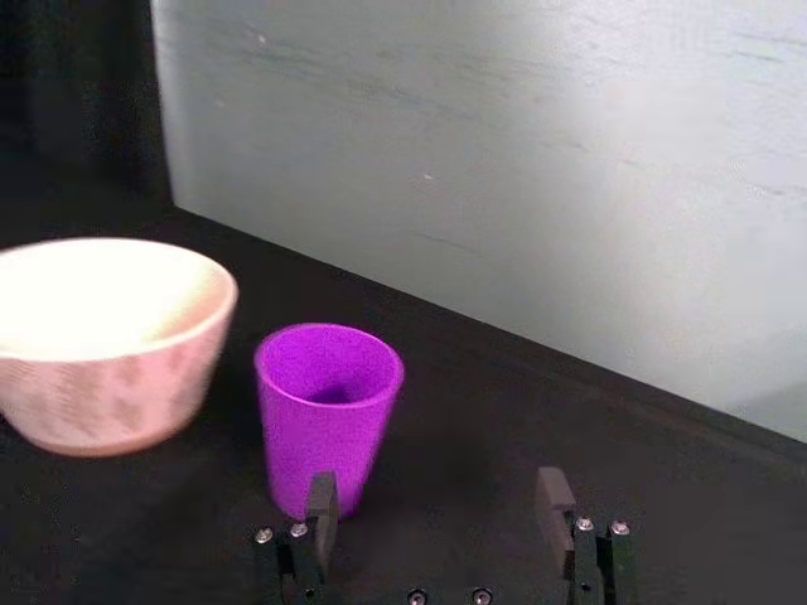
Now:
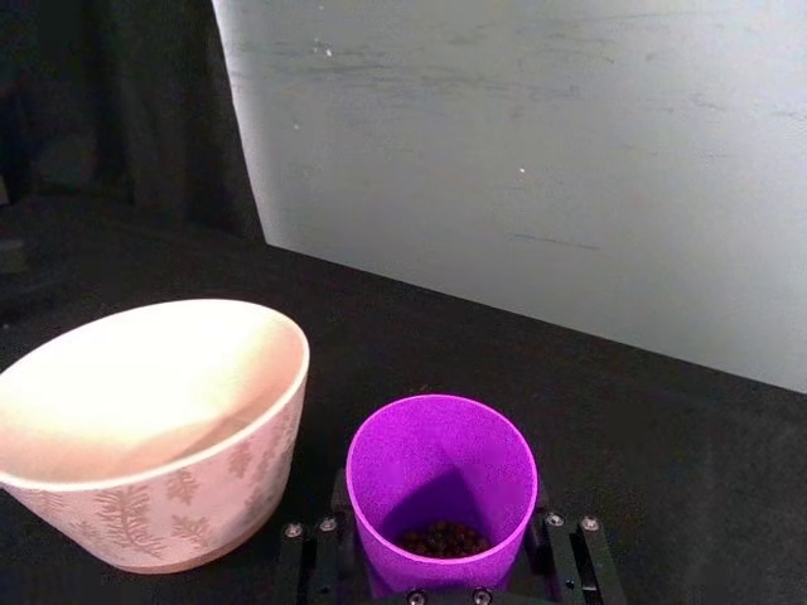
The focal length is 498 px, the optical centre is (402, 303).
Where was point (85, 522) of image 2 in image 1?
[40, 393]
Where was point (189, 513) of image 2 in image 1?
[128, 397]
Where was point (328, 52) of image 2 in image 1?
[261, 38]
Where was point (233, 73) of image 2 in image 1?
[160, 39]
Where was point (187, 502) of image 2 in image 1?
[130, 386]
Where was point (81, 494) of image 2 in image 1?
[48, 365]
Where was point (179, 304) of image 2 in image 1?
[116, 241]
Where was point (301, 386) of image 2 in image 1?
[231, 310]
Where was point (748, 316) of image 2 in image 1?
[592, 323]
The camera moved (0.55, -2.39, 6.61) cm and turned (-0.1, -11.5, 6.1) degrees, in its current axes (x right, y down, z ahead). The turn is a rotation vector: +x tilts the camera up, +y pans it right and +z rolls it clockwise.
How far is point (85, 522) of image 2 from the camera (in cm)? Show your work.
Same point in image 1: (40, 393)
Lens distortion: small
With the camera's turn undone = (40, 393) rotated by (0.1, 11.5, -6.1) degrees = (185, 411)
Disparity in y = 411 - 522 = -111 px
Pixels from centre = 411 - 303 = 108 px
Depth = (focal length * move down - pixels from centre * move ahead) / disparity = (498 * (-2.39) - 108 * 6.61) / (-111) = (-1190.22 - 713.88) / (-111) = -1904.1 / (-111) = 17.2 cm
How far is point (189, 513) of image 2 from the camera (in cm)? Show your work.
Same point in image 1: (128, 397)
Lens distortion: small
With the camera's turn undone = (128, 397) rotated by (0.1, 11.5, -6.1) degrees = (257, 410)
Disparity in y = 410 - 513 = -103 px
Pixels from centre = 410 - 303 = 107 px
Depth = (focal length * move down - pixels from centre * move ahead) / disparity = (498 * (-2.39) - 107 * 6.61) / (-103) = (-1190.22 - 707.27) / (-103) = -1897.49 / (-103) = 18.4 cm
